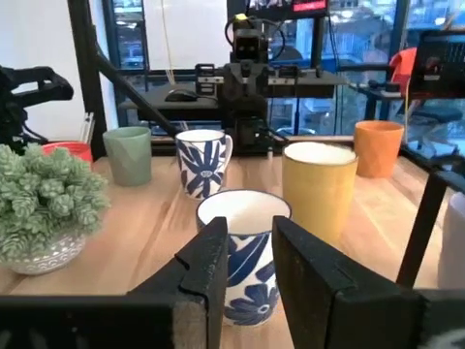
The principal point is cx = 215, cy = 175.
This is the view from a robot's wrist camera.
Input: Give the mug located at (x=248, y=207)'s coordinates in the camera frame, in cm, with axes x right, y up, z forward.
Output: (2.7, -3.2, 31.0)
